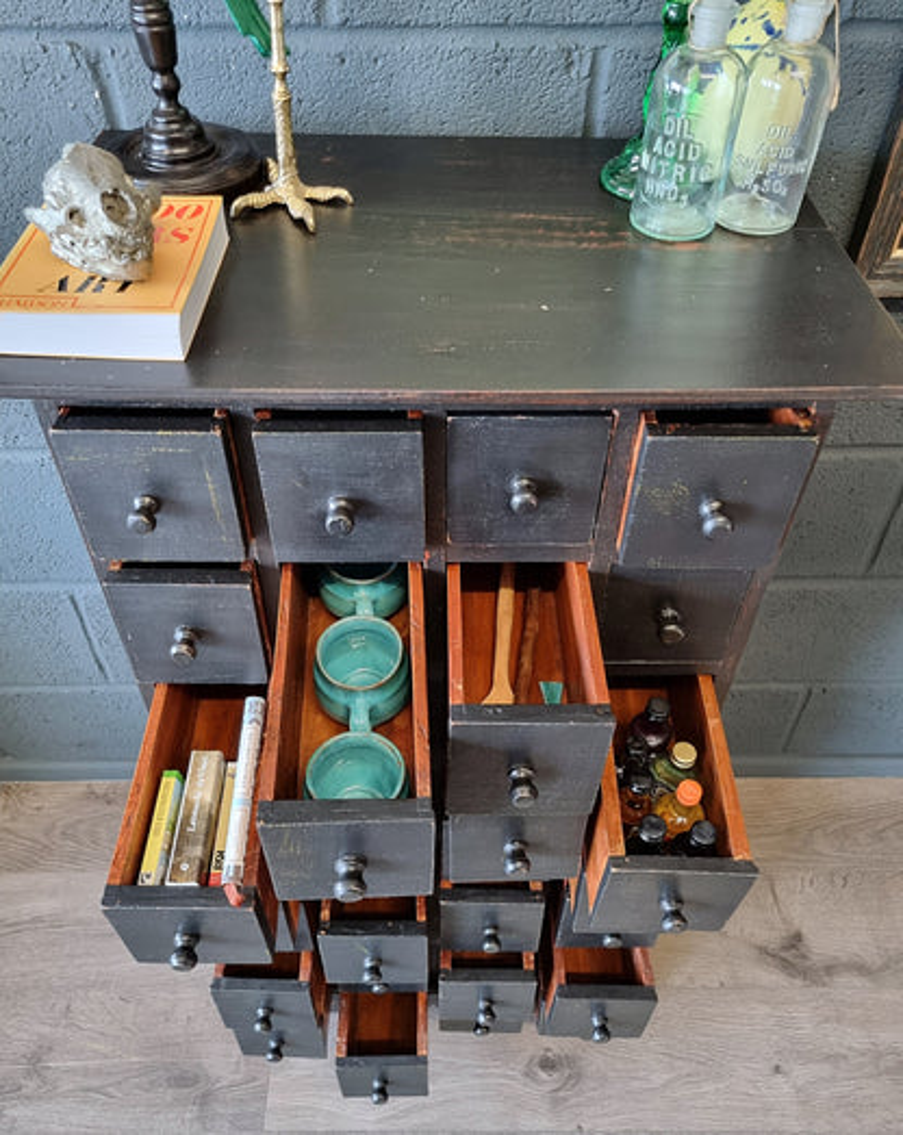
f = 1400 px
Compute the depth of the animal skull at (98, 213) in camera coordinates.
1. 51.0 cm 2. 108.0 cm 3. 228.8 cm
2
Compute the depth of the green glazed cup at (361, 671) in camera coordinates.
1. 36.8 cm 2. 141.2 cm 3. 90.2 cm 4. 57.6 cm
2
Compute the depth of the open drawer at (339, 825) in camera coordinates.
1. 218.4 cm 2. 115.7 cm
2
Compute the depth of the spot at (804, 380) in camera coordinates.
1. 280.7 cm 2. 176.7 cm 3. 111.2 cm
3
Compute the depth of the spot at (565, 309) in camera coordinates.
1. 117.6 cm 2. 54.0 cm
1
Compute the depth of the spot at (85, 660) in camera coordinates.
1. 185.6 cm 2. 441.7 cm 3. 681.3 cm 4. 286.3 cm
1
